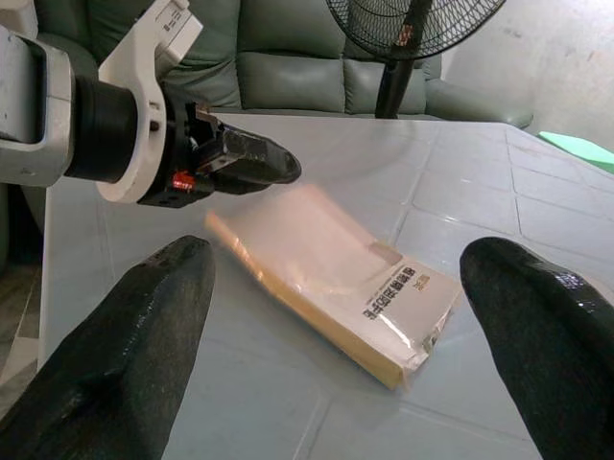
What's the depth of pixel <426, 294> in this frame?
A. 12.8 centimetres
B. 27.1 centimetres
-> B. 27.1 centimetres
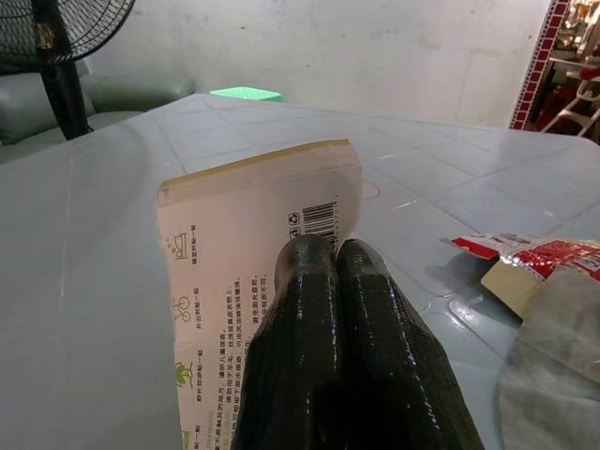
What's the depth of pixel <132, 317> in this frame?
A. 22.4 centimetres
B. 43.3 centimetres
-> A. 22.4 centimetres
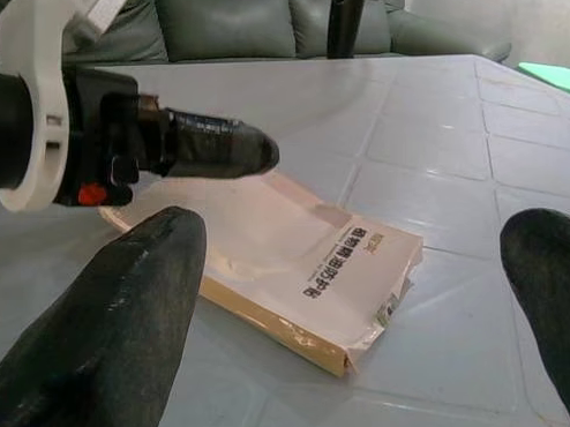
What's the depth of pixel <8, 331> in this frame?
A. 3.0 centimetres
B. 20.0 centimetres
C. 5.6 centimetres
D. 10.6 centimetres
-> B. 20.0 centimetres
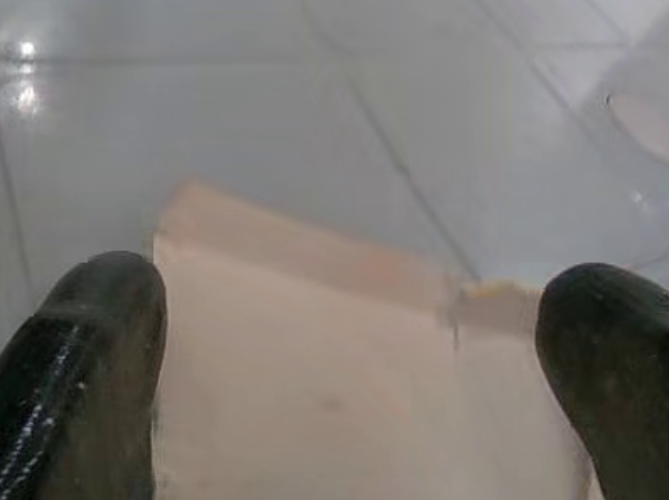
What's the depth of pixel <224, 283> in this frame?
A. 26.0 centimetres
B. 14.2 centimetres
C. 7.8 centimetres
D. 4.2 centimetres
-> B. 14.2 centimetres
